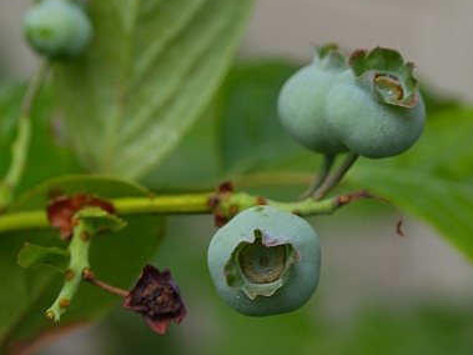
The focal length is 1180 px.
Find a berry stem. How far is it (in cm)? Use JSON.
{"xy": [335, 176], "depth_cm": 13.3}
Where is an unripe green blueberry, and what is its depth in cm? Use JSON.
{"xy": [265, 261], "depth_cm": 12.1}
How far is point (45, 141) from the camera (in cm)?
18.0
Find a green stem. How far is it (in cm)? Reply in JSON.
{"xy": [73, 270], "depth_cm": 12.8}
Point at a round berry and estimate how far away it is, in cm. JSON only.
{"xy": [312, 101], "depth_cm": 13.6}
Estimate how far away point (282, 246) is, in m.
0.119
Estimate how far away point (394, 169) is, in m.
0.193
